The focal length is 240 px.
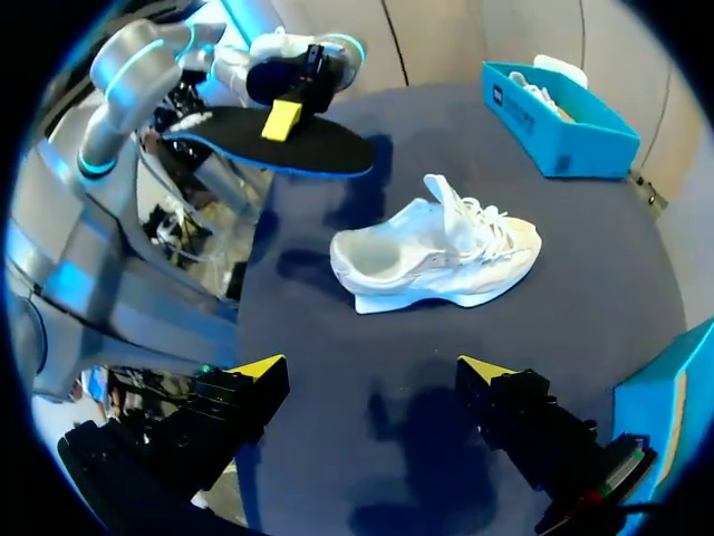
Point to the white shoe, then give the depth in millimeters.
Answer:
[435,251], 223 millimeters

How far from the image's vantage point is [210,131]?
5.67 inches

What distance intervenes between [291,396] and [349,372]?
105mm

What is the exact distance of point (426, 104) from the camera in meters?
0.560

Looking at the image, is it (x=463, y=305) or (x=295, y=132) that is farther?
(x=463, y=305)

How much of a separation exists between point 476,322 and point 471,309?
0.063 feet

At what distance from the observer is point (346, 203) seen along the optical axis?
446 mm

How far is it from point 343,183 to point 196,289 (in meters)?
0.597

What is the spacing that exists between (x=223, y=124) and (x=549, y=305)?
450 millimetres

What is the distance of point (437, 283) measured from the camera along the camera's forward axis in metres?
0.263

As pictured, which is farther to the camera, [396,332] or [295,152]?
[396,332]

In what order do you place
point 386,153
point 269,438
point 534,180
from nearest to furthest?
point 269,438 → point 534,180 → point 386,153

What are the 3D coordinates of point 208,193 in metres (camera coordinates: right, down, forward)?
(-1.956, -0.964, 2.175)

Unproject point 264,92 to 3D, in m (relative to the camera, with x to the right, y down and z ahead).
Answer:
(-0.124, -0.211, 0.189)

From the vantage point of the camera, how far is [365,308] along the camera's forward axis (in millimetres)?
329

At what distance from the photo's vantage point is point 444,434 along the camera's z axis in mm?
241

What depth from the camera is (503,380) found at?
0.071 m

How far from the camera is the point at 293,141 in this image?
0.167m
